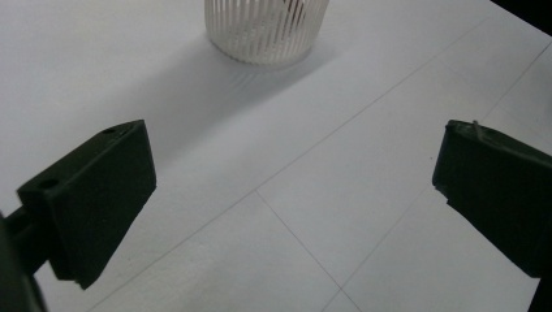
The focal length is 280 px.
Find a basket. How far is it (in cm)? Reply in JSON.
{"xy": [264, 30], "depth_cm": 24.7}
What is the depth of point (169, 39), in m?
0.283
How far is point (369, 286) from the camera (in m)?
0.198
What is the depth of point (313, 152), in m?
0.247
